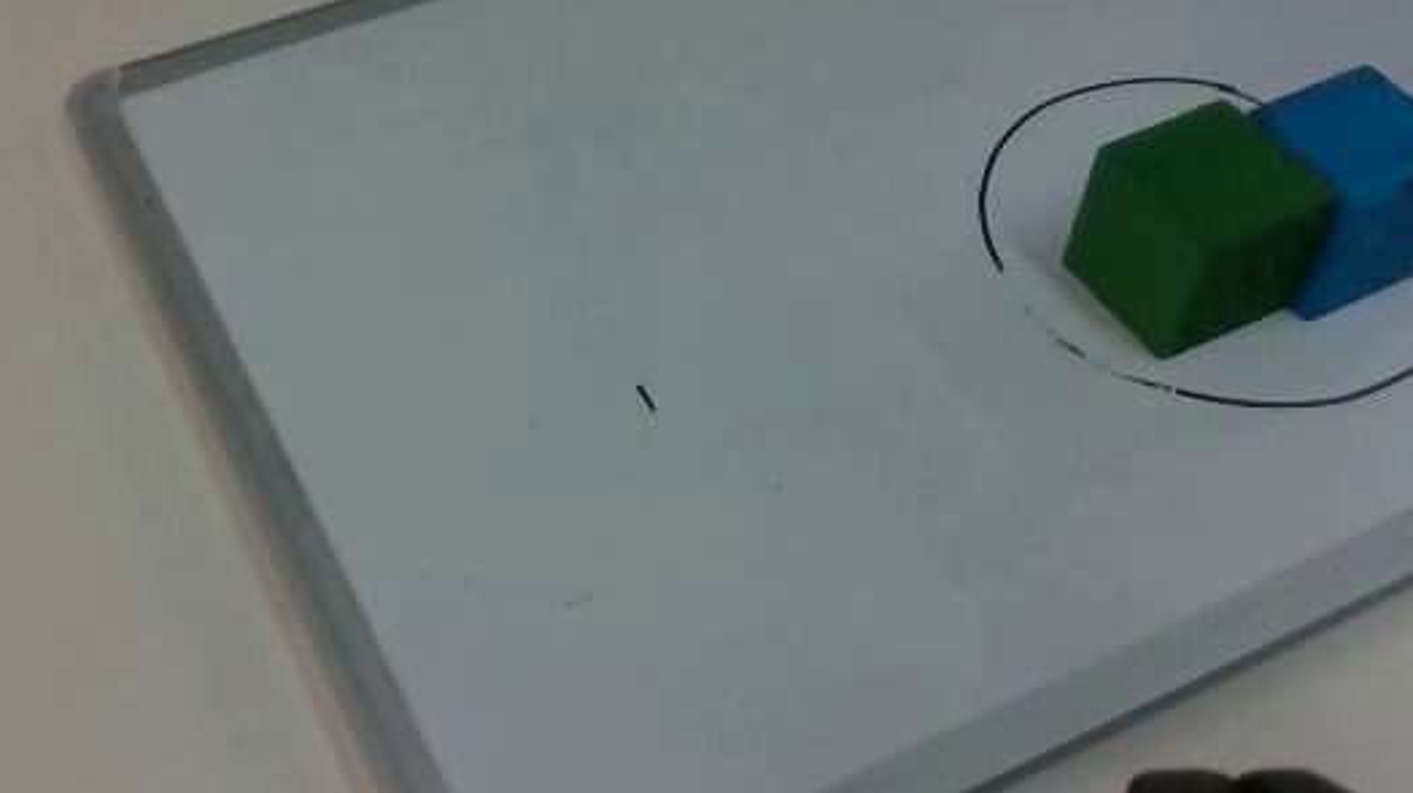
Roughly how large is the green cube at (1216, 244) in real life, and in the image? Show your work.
Actual size ≈ 7.4 cm
Edge pixels: (1114, 142), (1280, 308)
Size in pixels = √((1280 - 1114)² + (308 - 142)²) = 235 px
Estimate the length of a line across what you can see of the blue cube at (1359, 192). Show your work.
Actual size ≈ 6.8 cm
Edge pixels: (1336, 75), (1379, 290)
Size in pixels = √((1379 - 1336)² + (290 - 75)²) = 219 px
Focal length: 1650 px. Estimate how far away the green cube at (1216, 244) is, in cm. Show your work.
Distance from the camera = focal length × actual size / size in pixels = 1650 × 7.4 / 235 = 52.0 cm
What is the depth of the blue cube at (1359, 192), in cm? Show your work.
Distance from the camera = focal length × actual size / size in pixels = 1650 × 6.8 / 219 = 51.2 cm
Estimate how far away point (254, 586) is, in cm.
47.0
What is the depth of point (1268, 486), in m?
0.479
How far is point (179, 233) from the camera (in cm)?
56.7
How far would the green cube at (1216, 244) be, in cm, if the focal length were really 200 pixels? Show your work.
Distance from the camera = focal length × actual size / size in pixels = 200 × 7.4 / 235 = 6.3 cm
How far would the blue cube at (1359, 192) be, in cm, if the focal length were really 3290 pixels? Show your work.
Distance from the camera = focal length × actual size / size in pixels = 3290 × 6.8 / 219 = 102.2 cm
